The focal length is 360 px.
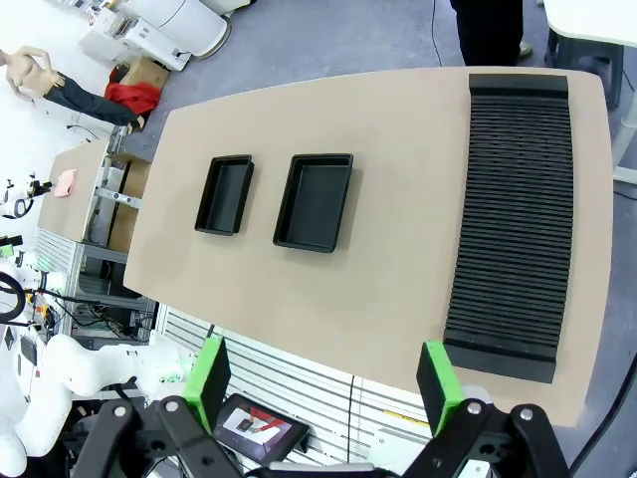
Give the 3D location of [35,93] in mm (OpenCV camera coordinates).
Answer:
(-2348, -1296, 2077)

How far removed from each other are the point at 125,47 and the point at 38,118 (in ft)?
3.432

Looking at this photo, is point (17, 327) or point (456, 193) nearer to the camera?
point (456, 193)

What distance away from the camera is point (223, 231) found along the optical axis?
0.776 m

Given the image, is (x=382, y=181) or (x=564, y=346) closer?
(x=564, y=346)

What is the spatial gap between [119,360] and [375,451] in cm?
69.2

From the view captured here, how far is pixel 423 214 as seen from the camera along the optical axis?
1.912 feet

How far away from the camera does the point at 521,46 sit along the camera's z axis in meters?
1.294

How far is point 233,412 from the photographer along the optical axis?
81.1cm

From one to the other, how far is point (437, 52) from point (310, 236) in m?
1.447

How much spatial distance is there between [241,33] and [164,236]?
7.319ft

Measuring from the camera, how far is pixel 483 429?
85 mm

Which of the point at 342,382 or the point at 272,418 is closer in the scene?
the point at 342,382

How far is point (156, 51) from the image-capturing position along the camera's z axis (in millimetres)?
2429

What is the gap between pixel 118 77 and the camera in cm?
262.3

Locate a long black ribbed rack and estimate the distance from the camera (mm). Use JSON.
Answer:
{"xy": [513, 209], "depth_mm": 486}

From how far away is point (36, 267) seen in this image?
1.996 metres

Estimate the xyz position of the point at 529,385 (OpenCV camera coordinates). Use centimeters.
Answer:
(31.6, 20.5, 44.0)
